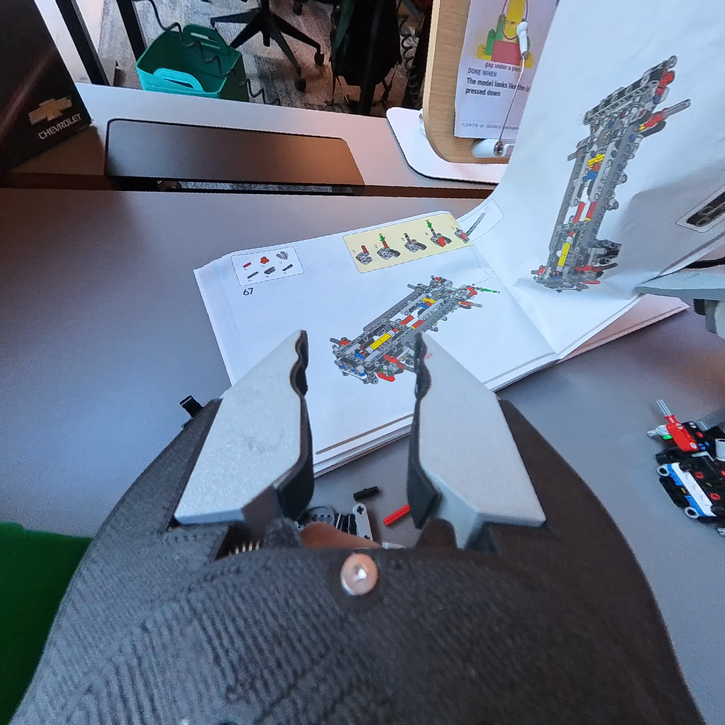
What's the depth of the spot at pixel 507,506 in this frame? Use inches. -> about 2.5 in
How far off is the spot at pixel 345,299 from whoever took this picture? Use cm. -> about 26.6 cm
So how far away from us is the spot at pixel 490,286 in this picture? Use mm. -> about 299 mm
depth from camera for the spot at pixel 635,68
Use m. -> about 0.167 m
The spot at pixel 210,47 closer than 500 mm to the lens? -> nope
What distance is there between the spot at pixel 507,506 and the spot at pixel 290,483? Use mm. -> about 47 mm
